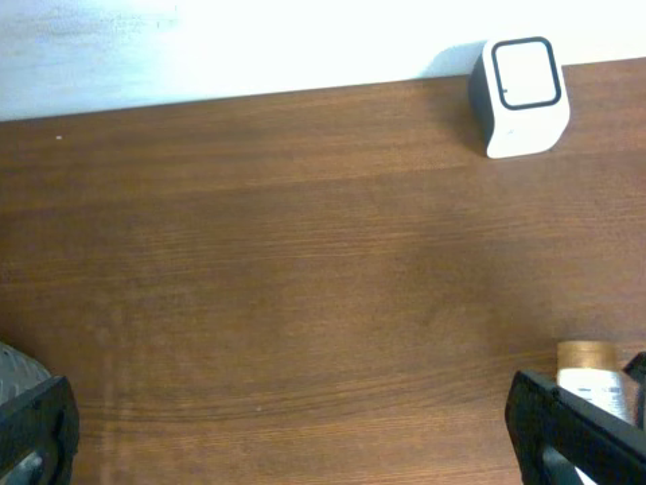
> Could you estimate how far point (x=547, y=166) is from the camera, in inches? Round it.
22 inches
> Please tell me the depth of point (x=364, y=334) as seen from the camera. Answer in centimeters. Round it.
48 centimeters
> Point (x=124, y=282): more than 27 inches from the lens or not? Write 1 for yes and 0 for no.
0
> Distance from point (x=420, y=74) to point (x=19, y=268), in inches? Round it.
23 inches
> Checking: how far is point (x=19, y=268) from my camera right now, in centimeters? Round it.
50 centimeters
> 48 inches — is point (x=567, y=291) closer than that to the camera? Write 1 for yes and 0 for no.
1
